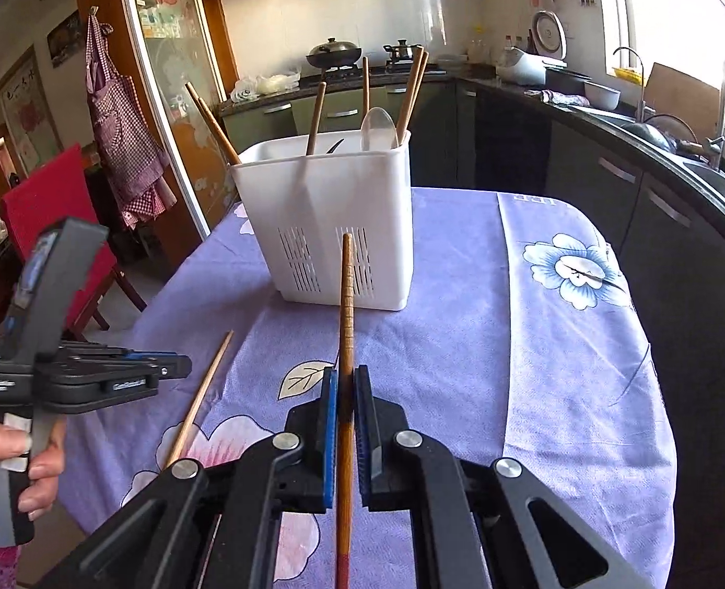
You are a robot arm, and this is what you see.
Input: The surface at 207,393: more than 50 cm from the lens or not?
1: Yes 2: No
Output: 2
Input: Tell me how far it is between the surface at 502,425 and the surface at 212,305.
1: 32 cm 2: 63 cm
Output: 1
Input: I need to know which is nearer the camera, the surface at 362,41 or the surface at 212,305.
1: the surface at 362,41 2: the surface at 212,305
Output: 2
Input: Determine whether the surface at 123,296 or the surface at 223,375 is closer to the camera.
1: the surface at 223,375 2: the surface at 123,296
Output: 1
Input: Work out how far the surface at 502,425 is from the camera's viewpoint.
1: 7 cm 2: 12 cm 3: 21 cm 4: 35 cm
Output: 3
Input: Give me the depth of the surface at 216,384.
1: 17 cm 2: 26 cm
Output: 2
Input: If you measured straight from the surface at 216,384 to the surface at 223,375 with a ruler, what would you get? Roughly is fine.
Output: 1 cm
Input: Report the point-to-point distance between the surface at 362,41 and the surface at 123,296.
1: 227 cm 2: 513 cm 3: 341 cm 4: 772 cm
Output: 1
